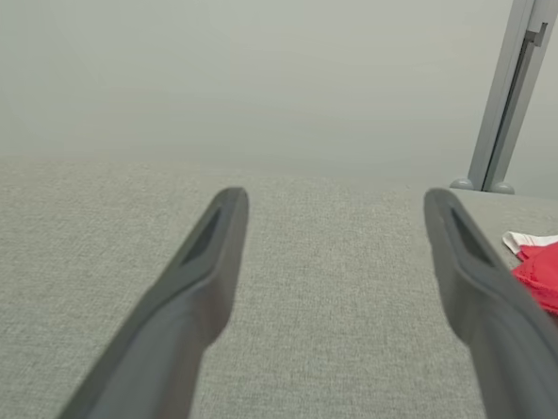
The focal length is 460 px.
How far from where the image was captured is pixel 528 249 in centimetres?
30.7

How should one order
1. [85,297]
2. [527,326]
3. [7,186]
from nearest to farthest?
[527,326]
[85,297]
[7,186]

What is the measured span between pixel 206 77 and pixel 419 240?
482 millimetres

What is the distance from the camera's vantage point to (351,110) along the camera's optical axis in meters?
0.707

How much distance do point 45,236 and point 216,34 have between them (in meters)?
0.433

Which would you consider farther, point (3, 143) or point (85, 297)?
point (3, 143)

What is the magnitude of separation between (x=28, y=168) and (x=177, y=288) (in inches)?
17.66

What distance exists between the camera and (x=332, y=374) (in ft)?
0.815

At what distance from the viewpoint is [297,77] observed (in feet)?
2.277

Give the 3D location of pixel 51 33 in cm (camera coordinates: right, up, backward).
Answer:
(-33.7, 26.3, -72.2)

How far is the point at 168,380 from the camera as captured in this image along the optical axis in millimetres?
70

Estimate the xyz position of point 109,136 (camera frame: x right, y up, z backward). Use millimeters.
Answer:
(-273, 120, -797)

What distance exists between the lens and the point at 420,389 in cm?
23.9

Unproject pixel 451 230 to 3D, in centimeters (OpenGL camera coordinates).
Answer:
(3.3, -0.4, -8.5)

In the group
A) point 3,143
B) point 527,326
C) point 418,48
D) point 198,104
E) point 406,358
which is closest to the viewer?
point 527,326

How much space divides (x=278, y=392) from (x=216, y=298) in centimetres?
17.2

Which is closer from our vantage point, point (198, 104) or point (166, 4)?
point (166, 4)

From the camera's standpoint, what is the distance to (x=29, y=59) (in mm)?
751

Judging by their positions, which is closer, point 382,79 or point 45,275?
point 45,275

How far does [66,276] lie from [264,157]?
0.485 m

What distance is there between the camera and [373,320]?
0.279 meters

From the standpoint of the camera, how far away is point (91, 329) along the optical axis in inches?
10.95

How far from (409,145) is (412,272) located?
1.458 feet
